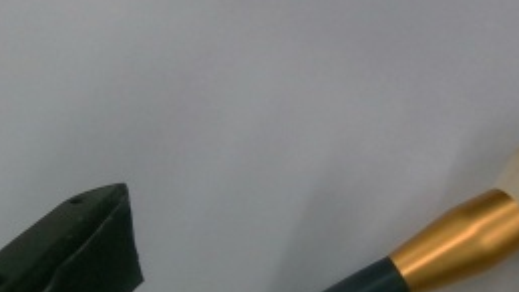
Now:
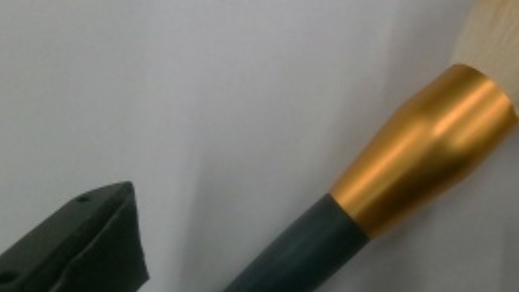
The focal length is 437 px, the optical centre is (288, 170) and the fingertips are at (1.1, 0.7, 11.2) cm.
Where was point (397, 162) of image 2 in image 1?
[442, 243]
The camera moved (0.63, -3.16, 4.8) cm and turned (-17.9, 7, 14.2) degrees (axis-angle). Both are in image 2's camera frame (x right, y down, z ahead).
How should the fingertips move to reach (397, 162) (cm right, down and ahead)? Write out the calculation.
In image 1: (442, 243)
Lens distortion: small
With the camera's turn undone = (442, 243) rotated by (17.9, -7, -14.2) degrees = (381, 74)
Disparity in y = 74 − 162 = -88 px
Pixels from centre = 74 − 170 = -96 px
Depth = (focal length × move down − pixels from centre × move ahead) / disparity = (437 × (-3.16) − (-96) × 4.8) / (-88) = (-1380.92 − (-460.8)) / (-88) = -920.12 / (-88) = 10.5 cm
Right of the camera = (x − centre x) × depth / focal length = (397 − 288) × 10.5 / 437 = 2.6 cm
Down from the camera = (y − centre y) × depth / focal length = (162 − 170) × 10.5 / 437 = -0.2 cm
Offset = (right, down, depth) − fingertips = (2.6, -0.2, 10.5) − (1.1, 0.7, 11.2) = (1.5, -0.9, -0.7) cm
Between the fingers? maybe
